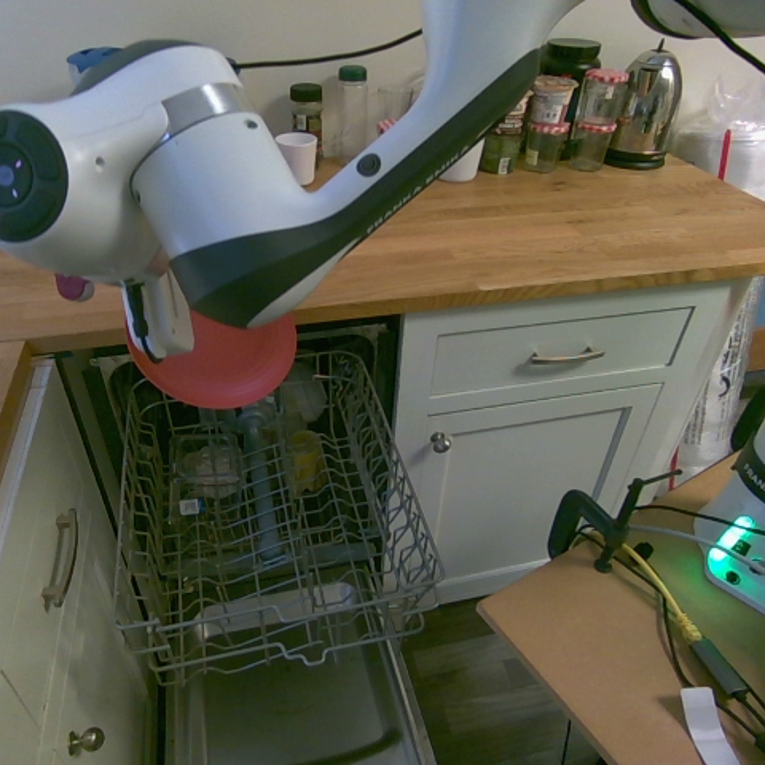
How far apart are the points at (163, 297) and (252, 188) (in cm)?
18.6
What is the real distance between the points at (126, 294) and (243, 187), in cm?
19.7
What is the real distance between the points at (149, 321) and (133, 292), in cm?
2.9
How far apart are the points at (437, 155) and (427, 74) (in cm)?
4.5
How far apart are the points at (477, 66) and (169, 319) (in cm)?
31.4
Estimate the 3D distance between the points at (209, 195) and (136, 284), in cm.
16.6
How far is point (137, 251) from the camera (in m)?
0.457
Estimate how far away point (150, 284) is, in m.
0.522
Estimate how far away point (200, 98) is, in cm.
37.1
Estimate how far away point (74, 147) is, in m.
0.343
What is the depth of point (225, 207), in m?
0.369
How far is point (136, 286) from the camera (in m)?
0.507
